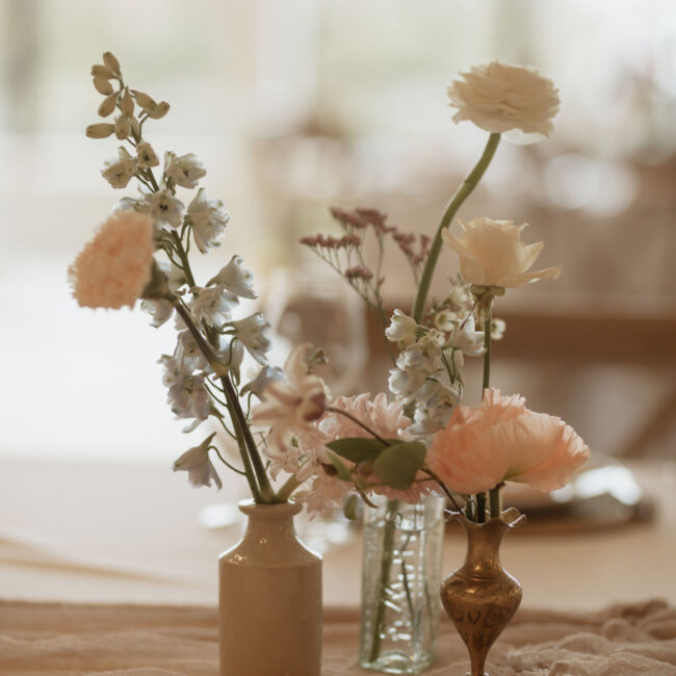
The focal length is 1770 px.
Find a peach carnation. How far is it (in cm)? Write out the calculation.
Pixel: (505, 447)
Opposite edges: (431, 447), (587, 447)
Span in the image = 587 - 431 = 156 px
Actual span ≈ 9.4 cm
Distance from the camera = focal length × actual span / span in the image = 1770 × 9.4 / 156 = 106.7 cm
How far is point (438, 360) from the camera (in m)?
1.089
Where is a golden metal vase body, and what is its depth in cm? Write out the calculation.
Pixel: (483, 589)
Opposite edges: (472, 674), (493, 518)
Span in the image = √((493 - 472)² + (674 - 518)²) = 157 px
Actual span ≈ 10.0 cm
Distance from the camera = focal length × actual span / span in the image = 1770 × 10.0 / 157 = 112.7 cm
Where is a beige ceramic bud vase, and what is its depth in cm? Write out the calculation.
Pixel: (270, 598)
Opposite edges: (268, 504), (270, 675)
Span in the image = √((270 - 268)² + (675 - 504)²) = 171 px
Actual span ≈ 11.3 cm
Distance from the camera = focal length × actual span / span in the image = 1770 × 11.3 / 171 = 117.0 cm
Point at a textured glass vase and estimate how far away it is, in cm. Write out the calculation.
Pixel: (400, 585)
Opposite edges: (394, 672), (407, 503)
Span in the image = √((407 - 394)² + (672 - 503)²) = 169 px
Actual span ≈ 12.3 cm
Distance from the camera = focal length × actual span / span in the image = 1770 × 12.3 / 169 = 128.8 cm
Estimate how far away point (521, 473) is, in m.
1.074
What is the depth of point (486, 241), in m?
1.084
